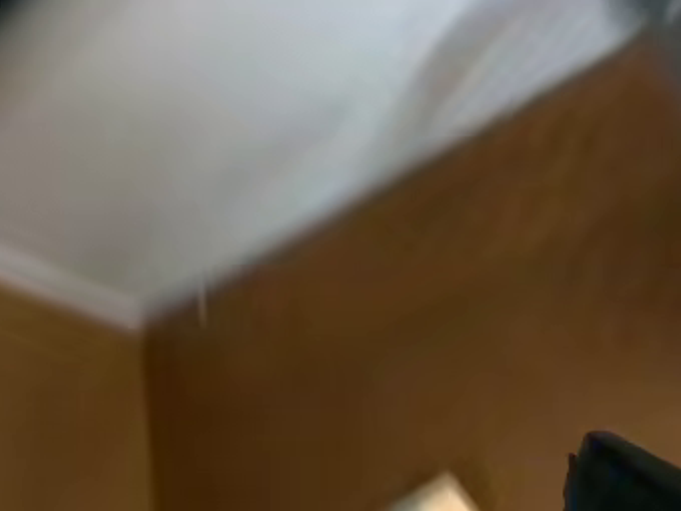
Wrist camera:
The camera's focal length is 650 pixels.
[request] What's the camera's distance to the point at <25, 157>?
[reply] about 23.1 inches
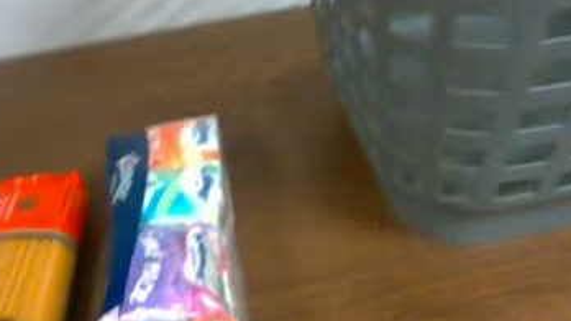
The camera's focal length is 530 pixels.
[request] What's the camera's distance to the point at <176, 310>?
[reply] about 8.5 inches
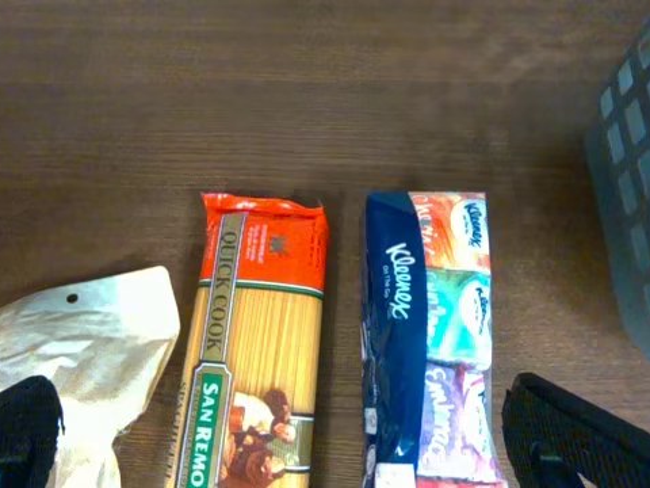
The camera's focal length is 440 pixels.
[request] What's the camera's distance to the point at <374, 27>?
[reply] about 16.0 inches
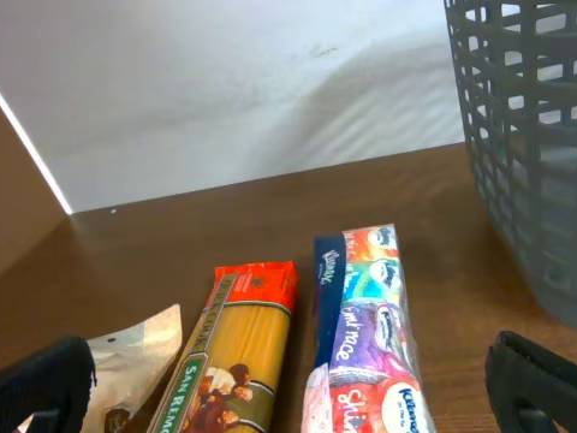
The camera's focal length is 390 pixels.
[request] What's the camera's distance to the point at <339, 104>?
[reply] about 22.9 inches
